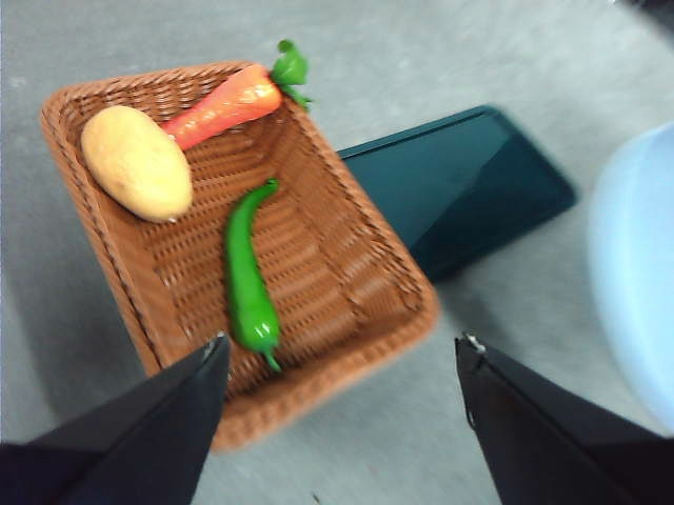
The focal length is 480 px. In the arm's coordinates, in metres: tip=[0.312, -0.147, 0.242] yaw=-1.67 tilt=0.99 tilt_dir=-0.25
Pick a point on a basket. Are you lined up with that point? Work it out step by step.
Basket: pixel (348, 268)
Spot straight below the gripper: (268, 490)
Gap right in the picture ≈ 0.047 m
Gap up in the picture ≈ 0.160 m
Picture right, in the arm's axes = (cos(yaw), sin(yaw)) = (cos(-1.67), sin(-1.67)) = (-0.099, -0.995)
Picture up, in the arm's axes = (-sin(yaw), cos(yaw)) = (0.995, -0.099)
Move = gap right · picture right + gap up · picture up = 0.047 · (-0.099, -0.995) + 0.160 · (0.995, -0.099) = (0.155, -0.063) m
New position = tip + move = (0.312, -0.147) + (0.155, -0.063) = (0.467, -0.210) m
Distance to move = √(0.155² + (-0.063)²) = 0.167 m
Lined up (within 0.02 m)? 0.167 ≥ 0.02, so no
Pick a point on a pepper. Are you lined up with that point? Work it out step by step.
Pepper: pixel (248, 276)
Spot straight below the gripper: (268, 490)
Gap right in the picture ≈ -0.032 m
Gap up in the picture ≈ 0.131 m
Picture right, in the arm's axes = (cos(yaw), sin(yaw)) = (cos(-1.67), sin(-1.67)) = (-0.099, -0.995)
Picture up, in the arm's axes = (-sin(yaw), cos(yaw)) = (0.995, -0.099)
Move = gap right · picture right + gap up · picture up = -0.032 · (-0.099, -0.995) + 0.131 · (0.995, -0.099) = (0.134, 0.019) m
New position = tip + move = (0.312, -0.147) + (0.134, 0.019) = (0.446, -0.128) m
Distance to move = √(0.134² + 0.019²) = 0.135 m
Lined up (within 0.02 m)? 0.135 ≥ 0.02, so no
